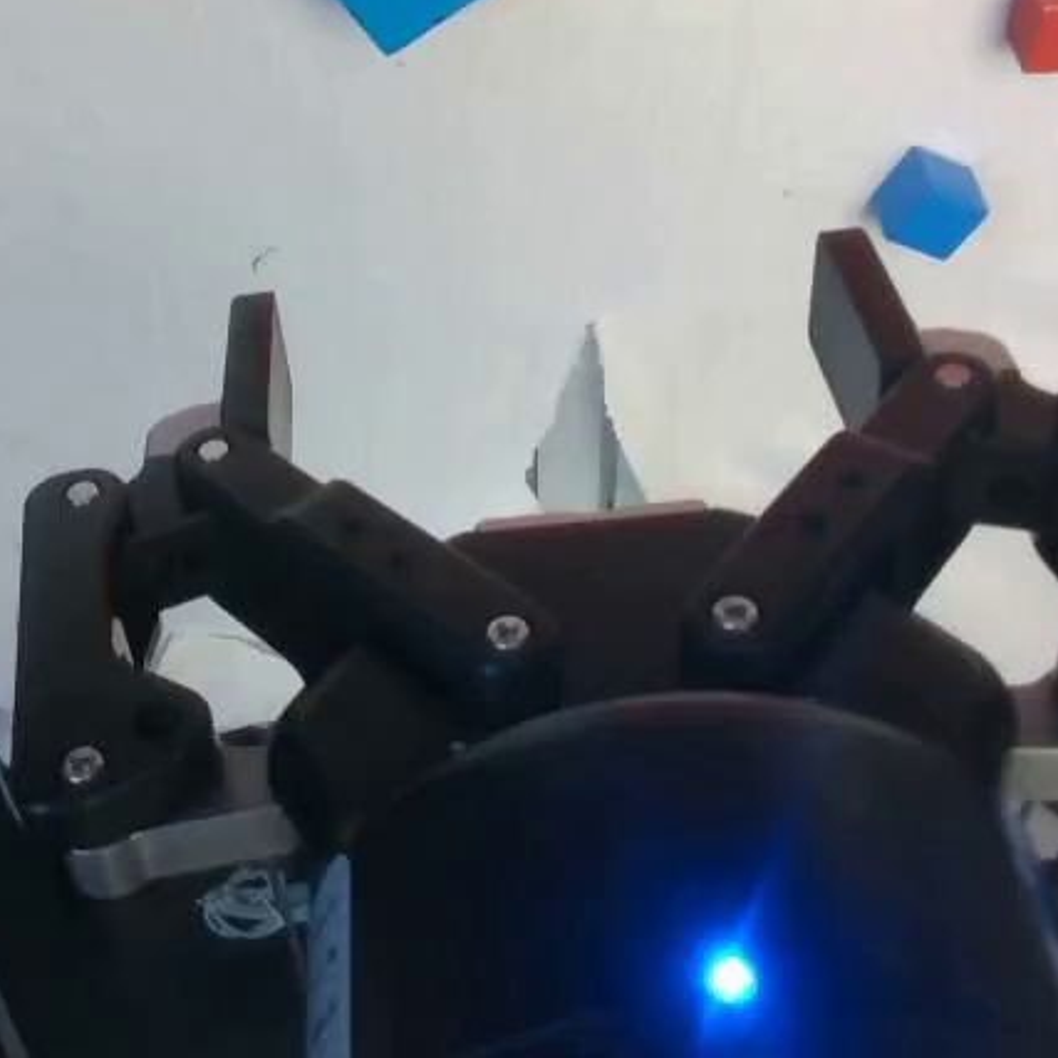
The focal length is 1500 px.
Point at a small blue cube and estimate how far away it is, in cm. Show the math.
Position in the image: (927, 204)
Opposite edges: (892, 169), (966, 242)
Span in pixels = √((966 − 892)² + (242 − 169)²) = 104 px
Actual span ≈ 4.2 cm
Depth = focal length × actual span / span in pixels = 1500 × 4.2 / 104 = 60.6 cm
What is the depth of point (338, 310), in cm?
69.4
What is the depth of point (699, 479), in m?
0.76
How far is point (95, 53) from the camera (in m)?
0.60
